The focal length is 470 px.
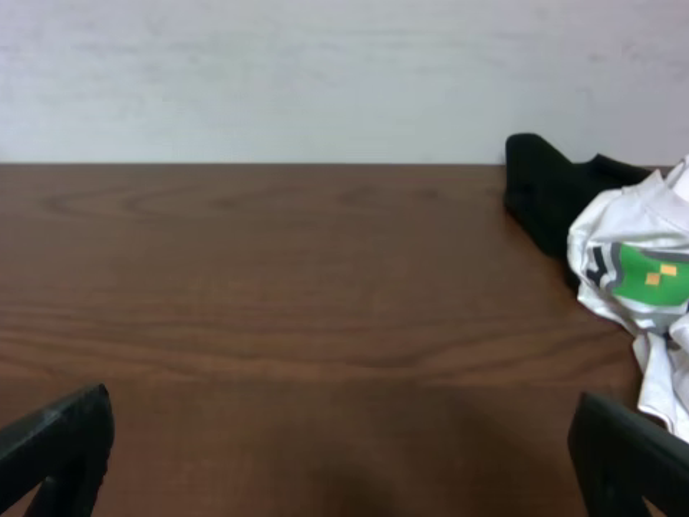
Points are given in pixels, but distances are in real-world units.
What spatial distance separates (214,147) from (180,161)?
0.052 m

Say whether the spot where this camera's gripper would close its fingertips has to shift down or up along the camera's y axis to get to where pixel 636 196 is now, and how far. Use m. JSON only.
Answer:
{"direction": "up", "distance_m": 0.082}

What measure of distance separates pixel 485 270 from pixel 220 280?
0.758ft

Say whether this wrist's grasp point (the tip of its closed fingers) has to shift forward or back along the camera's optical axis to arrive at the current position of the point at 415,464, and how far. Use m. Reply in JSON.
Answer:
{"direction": "forward", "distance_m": 0.167}

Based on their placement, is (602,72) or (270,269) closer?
(270,269)

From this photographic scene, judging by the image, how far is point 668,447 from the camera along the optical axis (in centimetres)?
7.1

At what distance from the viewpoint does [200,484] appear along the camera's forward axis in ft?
0.831

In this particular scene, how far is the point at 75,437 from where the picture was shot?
8.2 cm

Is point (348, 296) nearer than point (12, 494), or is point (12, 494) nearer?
point (12, 494)

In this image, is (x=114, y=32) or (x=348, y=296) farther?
(x=114, y=32)

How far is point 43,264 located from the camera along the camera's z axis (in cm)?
42.0

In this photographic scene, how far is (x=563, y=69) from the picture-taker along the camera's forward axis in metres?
0.522

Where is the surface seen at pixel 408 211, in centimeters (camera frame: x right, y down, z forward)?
(6.7, -4.9, 49.3)

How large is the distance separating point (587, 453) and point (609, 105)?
22.36 inches

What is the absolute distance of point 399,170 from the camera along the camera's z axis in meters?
0.577

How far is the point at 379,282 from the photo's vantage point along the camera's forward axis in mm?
397

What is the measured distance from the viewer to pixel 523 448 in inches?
10.59

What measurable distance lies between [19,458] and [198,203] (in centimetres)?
46.9

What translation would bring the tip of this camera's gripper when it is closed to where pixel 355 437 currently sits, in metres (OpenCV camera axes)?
(0.007, 0.072, 0.182)

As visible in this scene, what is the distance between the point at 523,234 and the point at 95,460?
43.5 centimetres

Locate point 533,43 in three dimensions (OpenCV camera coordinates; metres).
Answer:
(0.207, -0.235, 0.507)

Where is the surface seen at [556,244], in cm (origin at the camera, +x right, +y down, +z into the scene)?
(19.1, -1.2, 42.0)

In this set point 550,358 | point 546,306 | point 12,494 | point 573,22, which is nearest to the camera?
point 12,494

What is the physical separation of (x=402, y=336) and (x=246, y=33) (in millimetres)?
375

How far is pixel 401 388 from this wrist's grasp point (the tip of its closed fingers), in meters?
0.220

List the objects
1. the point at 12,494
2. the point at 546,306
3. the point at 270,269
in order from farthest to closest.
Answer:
the point at 270,269 → the point at 546,306 → the point at 12,494

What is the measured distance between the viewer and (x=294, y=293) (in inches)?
15.17
